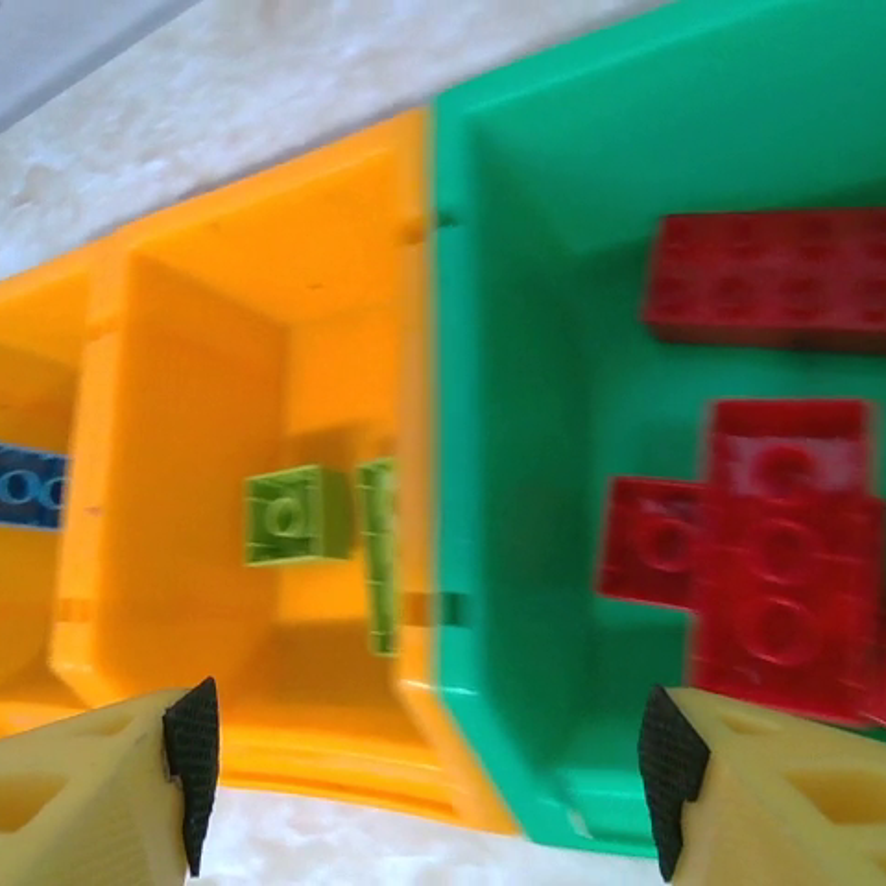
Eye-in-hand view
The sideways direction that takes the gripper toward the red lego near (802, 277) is right.
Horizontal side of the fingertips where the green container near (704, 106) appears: right
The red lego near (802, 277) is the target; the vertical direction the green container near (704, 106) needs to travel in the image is down.
